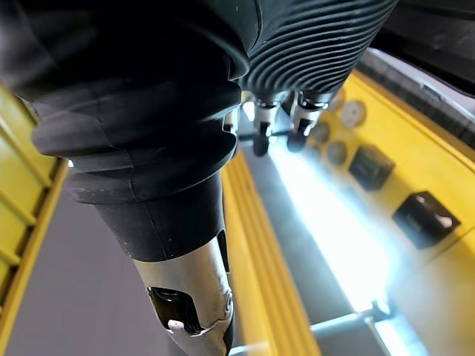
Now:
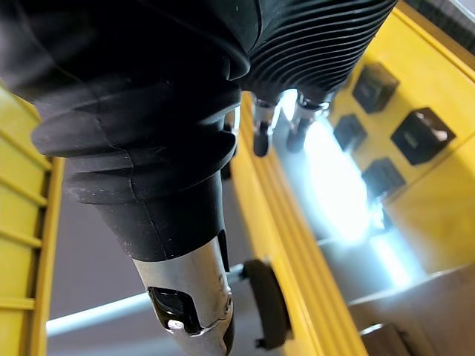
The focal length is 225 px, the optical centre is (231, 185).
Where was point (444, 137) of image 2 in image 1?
[449, 224]
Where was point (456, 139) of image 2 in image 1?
[462, 227]
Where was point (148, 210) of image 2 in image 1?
on the gripper
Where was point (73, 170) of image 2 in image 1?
on the gripper
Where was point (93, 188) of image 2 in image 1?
on the gripper
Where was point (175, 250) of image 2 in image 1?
on the gripper
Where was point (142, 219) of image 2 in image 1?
on the gripper
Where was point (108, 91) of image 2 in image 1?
on the gripper
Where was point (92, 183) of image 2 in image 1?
on the gripper
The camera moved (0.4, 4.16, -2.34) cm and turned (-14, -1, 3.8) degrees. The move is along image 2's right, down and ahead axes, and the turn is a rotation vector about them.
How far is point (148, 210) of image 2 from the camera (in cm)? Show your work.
In image 1: it moves with the camera, so can't triangulate
Depth by eye ≈ 6.6 cm
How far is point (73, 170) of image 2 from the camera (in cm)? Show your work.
In image 1: it moves with the camera, so can't triangulate
Depth by eye ≈ 6.3 cm
